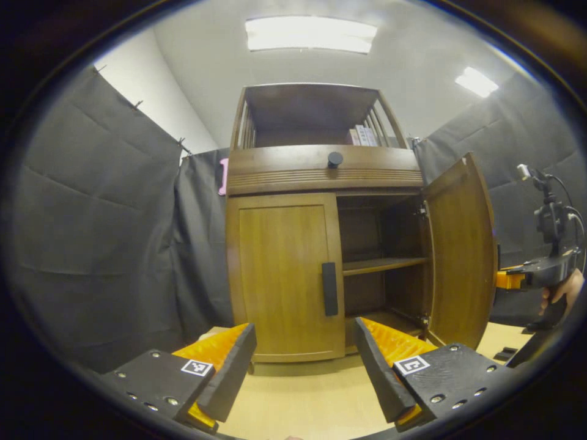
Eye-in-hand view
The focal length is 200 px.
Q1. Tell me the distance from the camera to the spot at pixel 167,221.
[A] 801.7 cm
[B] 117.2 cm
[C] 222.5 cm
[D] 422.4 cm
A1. B

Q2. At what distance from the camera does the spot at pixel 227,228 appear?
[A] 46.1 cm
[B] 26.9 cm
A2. A

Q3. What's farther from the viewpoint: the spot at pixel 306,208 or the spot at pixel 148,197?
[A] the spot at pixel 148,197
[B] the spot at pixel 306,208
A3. A

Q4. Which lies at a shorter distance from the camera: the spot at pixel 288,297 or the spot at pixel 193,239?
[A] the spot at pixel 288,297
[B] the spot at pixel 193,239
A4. A

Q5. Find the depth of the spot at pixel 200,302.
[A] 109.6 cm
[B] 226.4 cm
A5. A

